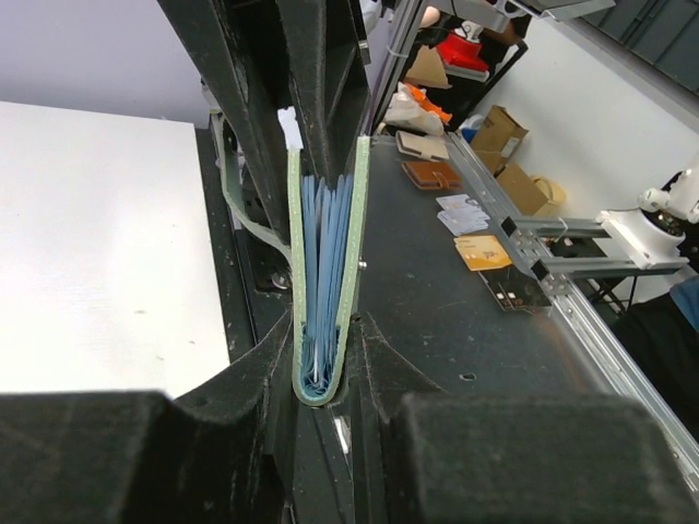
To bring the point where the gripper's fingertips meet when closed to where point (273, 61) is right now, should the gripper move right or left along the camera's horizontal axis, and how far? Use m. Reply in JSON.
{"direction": "left", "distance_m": 0.024}

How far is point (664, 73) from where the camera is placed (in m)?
1.932

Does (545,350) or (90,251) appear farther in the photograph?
(545,350)

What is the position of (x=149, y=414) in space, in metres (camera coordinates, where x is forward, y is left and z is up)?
(0.036, 0.017, -0.012)

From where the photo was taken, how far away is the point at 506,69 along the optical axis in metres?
1.578

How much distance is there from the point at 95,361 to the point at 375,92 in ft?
2.125

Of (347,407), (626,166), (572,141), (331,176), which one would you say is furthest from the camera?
(572,141)

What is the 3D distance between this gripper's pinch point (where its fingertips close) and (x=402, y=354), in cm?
41.2

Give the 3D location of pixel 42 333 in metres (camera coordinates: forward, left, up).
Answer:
(0.416, 0.306, -0.065)

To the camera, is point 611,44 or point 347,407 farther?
point 611,44

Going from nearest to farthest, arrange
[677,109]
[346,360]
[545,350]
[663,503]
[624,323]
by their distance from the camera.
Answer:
[663,503]
[346,360]
[545,350]
[624,323]
[677,109]

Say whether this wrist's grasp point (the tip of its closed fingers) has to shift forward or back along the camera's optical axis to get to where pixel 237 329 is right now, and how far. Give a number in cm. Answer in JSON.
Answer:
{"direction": "forward", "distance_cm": 34.7}

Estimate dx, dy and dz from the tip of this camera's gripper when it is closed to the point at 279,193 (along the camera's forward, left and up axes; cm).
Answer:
(0.2, 2.0, 4.5)

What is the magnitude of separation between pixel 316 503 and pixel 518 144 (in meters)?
2.816

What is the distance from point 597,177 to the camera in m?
2.306

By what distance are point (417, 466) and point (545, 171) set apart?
2902 millimetres

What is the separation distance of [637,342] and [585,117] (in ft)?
6.129

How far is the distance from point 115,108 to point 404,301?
563mm

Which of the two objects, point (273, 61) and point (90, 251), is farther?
point (90, 251)

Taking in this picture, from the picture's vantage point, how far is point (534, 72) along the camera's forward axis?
262.9 centimetres

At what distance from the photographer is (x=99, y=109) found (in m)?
0.688

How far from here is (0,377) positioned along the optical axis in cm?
37.9

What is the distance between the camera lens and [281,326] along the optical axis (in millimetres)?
123

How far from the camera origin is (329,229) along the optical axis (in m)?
0.123

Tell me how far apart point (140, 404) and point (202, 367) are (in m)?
0.447

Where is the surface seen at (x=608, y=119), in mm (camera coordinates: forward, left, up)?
(2223, -1348, 777)

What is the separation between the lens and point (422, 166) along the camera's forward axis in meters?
0.854
